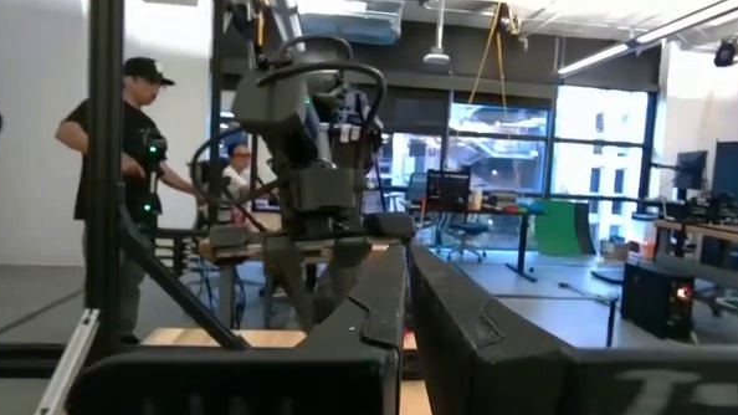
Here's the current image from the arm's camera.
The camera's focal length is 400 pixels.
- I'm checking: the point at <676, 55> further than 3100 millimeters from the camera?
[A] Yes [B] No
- A
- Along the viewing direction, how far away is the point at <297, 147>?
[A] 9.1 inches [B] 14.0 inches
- B
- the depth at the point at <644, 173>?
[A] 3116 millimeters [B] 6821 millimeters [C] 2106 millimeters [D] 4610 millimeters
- D
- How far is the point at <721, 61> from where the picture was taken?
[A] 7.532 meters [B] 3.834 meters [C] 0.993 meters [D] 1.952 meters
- B
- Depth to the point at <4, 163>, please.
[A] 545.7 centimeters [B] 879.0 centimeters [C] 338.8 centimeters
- C
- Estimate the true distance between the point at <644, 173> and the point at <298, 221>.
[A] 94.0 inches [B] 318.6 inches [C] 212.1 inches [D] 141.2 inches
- C
